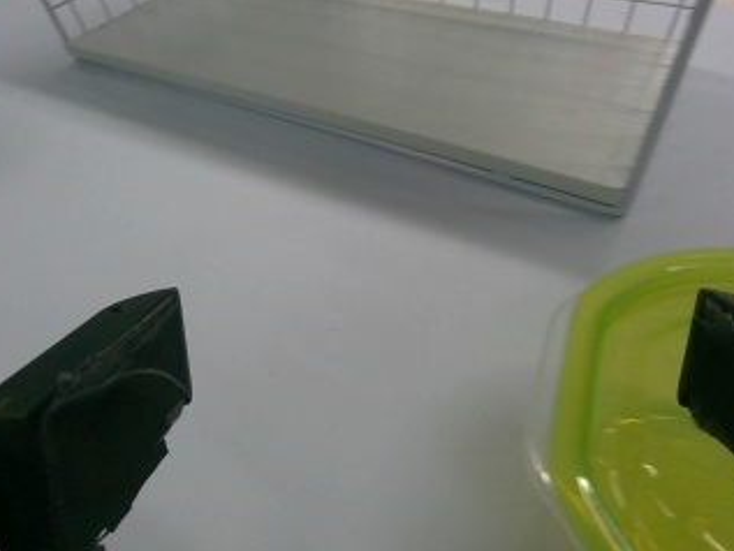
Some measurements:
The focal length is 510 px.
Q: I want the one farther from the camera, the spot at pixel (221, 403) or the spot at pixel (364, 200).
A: The spot at pixel (364, 200), it's more distant.
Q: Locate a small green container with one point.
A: (635, 390)
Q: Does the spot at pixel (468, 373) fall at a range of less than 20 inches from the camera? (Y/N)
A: Y
